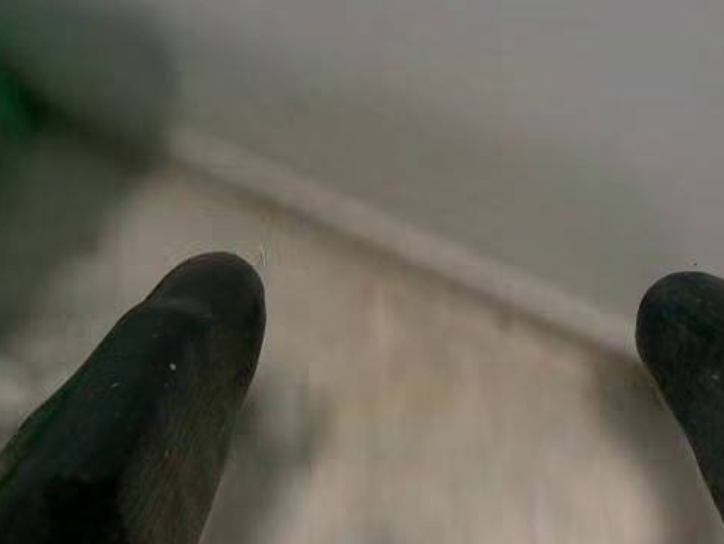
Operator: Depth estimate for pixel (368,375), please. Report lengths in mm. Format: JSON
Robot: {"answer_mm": 777}
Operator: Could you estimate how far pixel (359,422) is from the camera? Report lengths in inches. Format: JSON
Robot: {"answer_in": 29.7}
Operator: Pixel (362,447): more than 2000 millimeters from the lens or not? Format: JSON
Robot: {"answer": false}
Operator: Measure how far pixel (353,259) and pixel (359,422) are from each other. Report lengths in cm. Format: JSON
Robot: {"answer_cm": 22.2}
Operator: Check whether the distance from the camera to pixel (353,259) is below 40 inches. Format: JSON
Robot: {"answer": true}
